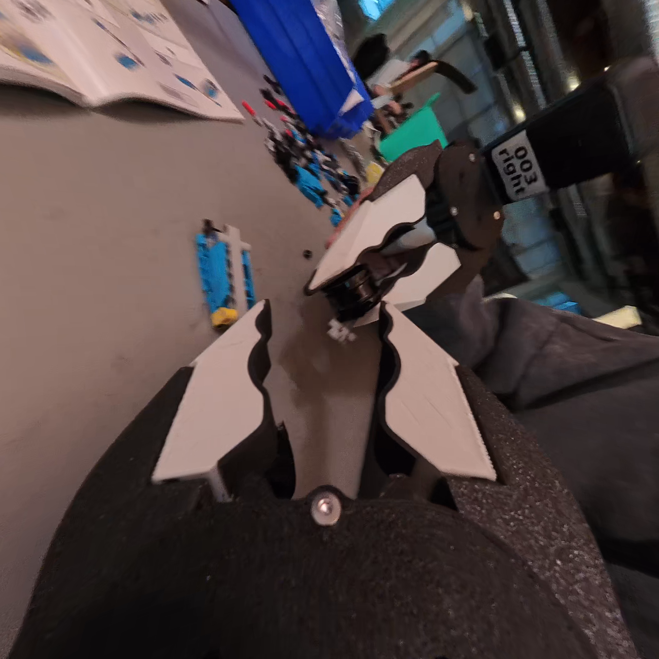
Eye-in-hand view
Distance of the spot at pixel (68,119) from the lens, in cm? about 14.5cm
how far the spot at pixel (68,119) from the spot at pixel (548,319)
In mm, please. about 502mm
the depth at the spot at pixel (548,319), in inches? about 14.8in
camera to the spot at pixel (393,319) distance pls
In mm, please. about 116mm
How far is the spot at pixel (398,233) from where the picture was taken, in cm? about 18.4cm
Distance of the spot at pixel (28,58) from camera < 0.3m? yes
